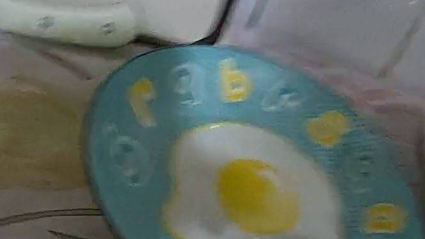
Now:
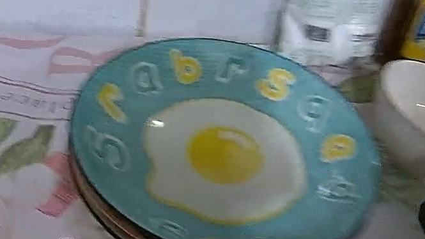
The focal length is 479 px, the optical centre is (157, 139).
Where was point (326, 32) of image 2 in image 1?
out of view
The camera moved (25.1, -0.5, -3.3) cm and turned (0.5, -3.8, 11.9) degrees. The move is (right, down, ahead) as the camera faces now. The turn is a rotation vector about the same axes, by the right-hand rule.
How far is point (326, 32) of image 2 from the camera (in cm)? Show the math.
In image 1: out of view, so can't triangulate
Depth: about 40.6 cm
